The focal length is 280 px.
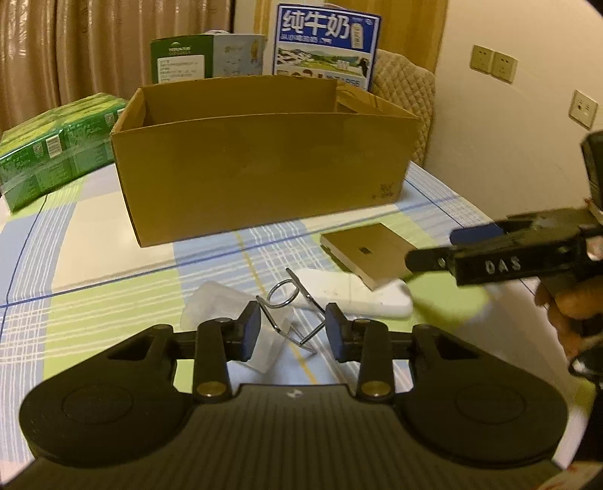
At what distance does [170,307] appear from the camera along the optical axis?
219mm

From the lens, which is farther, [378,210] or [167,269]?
[378,210]

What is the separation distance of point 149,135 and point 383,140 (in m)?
0.24

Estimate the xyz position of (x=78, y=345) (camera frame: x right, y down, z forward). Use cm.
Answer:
(-18.0, 8.8, 17.1)

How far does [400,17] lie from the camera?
1.966ft

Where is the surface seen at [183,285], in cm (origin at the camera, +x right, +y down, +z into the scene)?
(-10.0, 4.1, 23.9)

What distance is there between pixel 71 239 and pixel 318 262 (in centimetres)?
29.2

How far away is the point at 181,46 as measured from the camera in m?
0.34

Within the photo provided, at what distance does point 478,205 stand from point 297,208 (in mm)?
817

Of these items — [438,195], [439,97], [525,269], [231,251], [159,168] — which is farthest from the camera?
[439,97]

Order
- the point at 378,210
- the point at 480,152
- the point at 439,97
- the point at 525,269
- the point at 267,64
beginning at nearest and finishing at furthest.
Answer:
the point at 525,269 → the point at 378,210 → the point at 267,64 → the point at 480,152 → the point at 439,97

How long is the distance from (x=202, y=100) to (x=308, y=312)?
1.114ft

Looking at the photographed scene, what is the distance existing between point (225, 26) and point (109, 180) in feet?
3.81

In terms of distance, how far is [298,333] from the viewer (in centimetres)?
21.5

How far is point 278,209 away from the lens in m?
0.30

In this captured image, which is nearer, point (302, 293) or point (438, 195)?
point (302, 293)

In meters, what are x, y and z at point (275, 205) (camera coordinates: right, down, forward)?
(-0.020, -0.036, 0.299)

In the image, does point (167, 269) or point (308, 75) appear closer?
point (167, 269)

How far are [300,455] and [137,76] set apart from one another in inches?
57.66

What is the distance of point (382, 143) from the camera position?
29.4 centimetres

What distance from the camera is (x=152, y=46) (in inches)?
13.53

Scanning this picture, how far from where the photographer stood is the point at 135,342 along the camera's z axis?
7.9 cm

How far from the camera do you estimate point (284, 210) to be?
30.8cm
